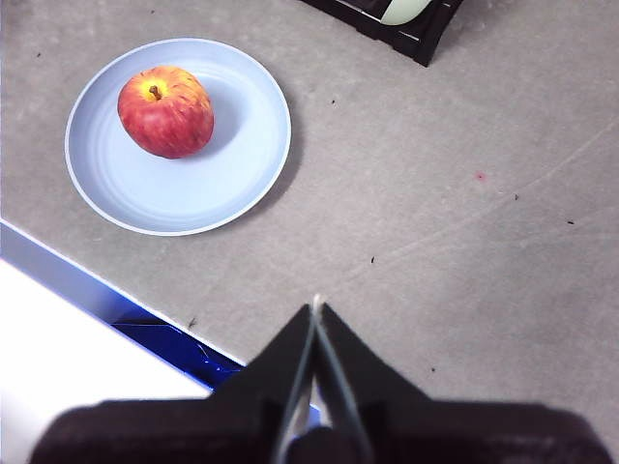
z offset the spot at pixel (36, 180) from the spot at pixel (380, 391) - 316 mm
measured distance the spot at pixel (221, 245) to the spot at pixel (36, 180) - 180 mm
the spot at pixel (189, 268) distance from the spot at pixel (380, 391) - 321 mm
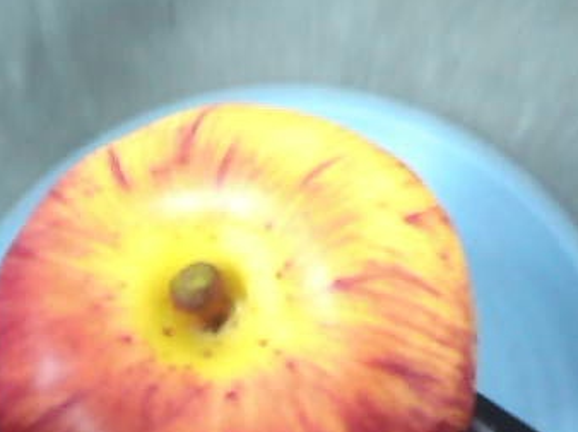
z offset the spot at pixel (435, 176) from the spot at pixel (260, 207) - 137 mm
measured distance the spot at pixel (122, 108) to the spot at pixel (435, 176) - 119 mm
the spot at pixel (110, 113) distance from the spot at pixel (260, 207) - 197 mm
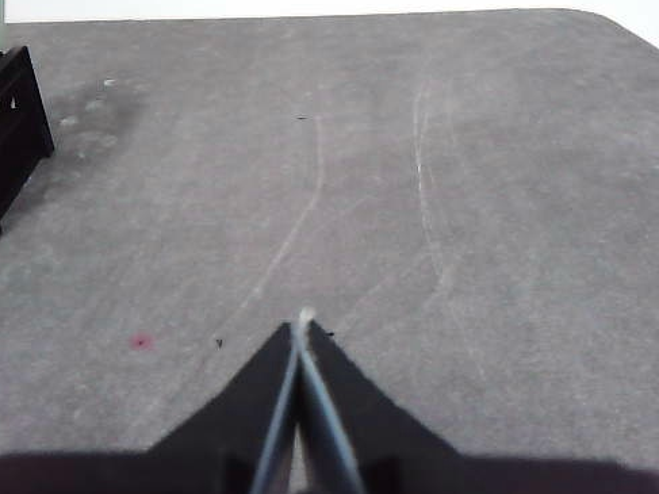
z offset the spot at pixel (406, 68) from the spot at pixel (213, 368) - 298 mm
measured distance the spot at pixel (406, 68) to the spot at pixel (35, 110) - 329 mm
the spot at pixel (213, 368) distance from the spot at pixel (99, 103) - 314 mm
